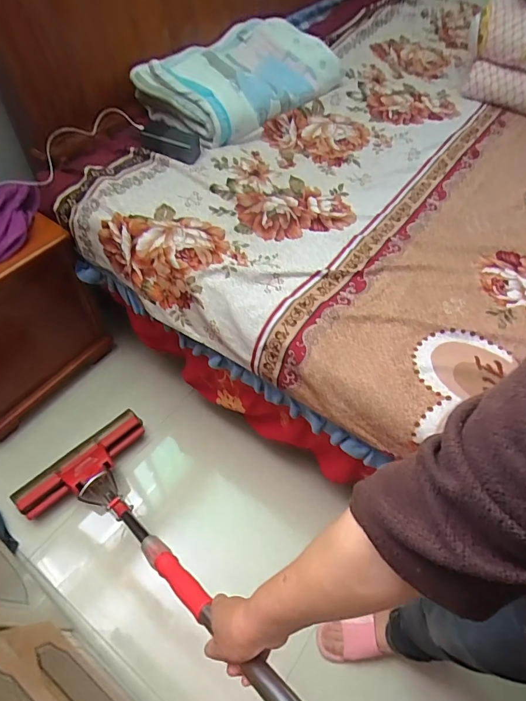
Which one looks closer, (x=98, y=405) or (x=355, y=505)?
(x=355, y=505)

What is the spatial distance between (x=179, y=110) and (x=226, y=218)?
315mm

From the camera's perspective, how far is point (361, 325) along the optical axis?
0.759 metres

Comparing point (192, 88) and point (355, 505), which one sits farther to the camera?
point (192, 88)

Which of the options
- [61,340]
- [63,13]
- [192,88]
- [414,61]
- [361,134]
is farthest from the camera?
[414,61]

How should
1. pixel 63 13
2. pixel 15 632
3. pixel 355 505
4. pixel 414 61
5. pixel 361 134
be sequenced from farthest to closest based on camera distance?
pixel 414 61 → pixel 361 134 → pixel 63 13 → pixel 15 632 → pixel 355 505

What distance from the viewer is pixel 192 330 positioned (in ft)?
2.800

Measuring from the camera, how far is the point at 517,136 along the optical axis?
1.168m

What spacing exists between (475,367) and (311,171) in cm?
59.6

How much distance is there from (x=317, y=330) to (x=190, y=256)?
284mm

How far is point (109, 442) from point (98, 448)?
3.5 cm

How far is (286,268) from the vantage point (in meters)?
0.847

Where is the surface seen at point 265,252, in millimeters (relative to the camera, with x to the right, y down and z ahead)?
(4, -198, 852)

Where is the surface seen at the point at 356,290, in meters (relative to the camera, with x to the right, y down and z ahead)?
(0.178, -0.116, 0.809)

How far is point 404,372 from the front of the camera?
0.707 m

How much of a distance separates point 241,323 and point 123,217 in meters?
0.320

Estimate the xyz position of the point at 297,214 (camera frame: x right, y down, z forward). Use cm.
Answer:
(7.4, -29.1, 90.6)

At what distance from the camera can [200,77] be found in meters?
0.945

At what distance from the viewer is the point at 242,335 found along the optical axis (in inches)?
30.95

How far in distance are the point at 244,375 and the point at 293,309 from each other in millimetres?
189

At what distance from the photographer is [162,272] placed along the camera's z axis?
82.2cm

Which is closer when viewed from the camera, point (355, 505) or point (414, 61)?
point (355, 505)

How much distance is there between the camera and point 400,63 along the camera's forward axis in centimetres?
139.9
